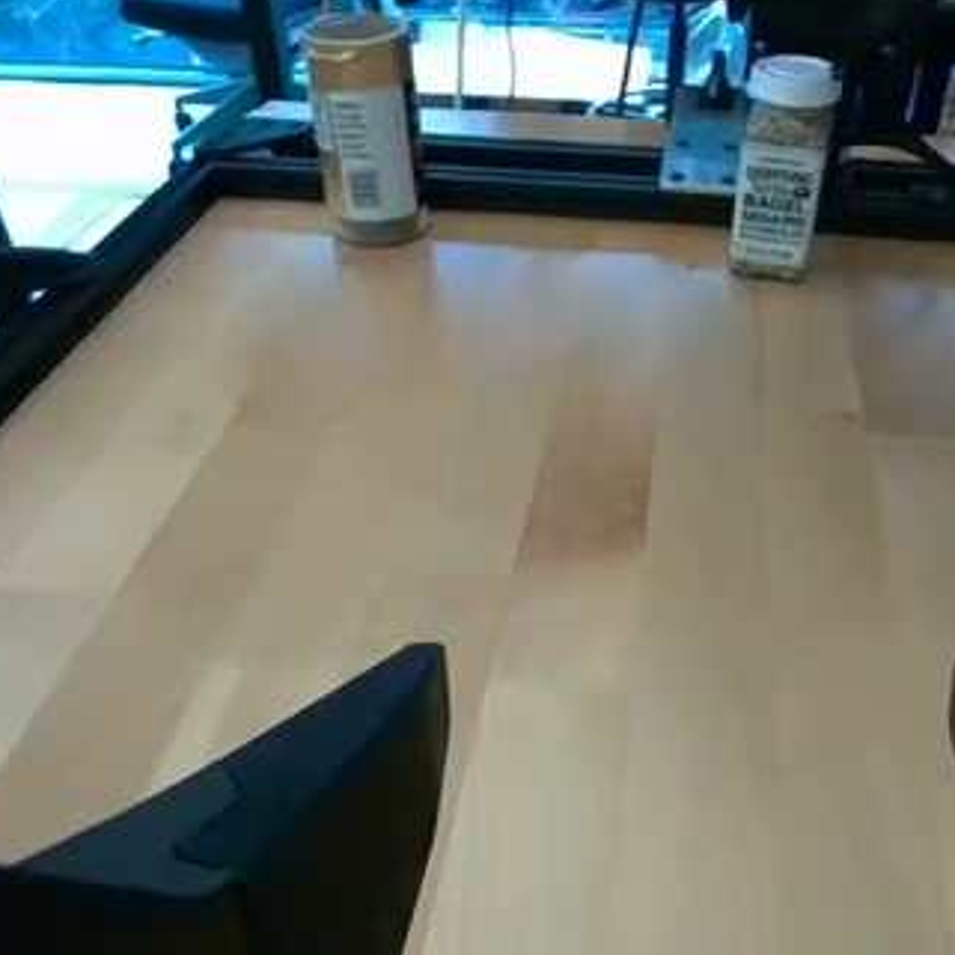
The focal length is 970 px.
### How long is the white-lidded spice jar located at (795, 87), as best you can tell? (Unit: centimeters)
11.1 centimeters

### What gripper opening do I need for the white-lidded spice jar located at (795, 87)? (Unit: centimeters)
4.4 centimeters

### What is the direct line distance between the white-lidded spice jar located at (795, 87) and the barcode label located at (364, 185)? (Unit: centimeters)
23.5 centimeters

